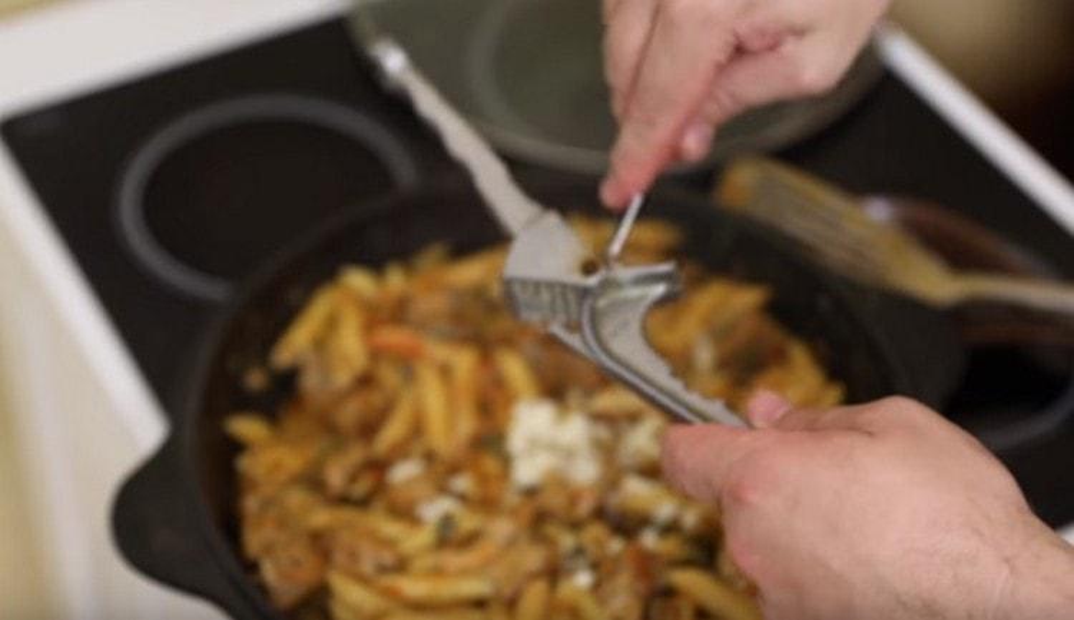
The object referred to as the metal garlic press is roughly 20.1 cm long.
Measured end to end, the electric stove burner ring near (229, 119) is approximately 13.8 cm.
Out of the pasta piece near (437, 589) and the electric stove burner ring near (229, 119), the one further from the camera is the electric stove burner ring.
Along its longest axis, the pasta piece near (437, 589) measures 4.8 cm.
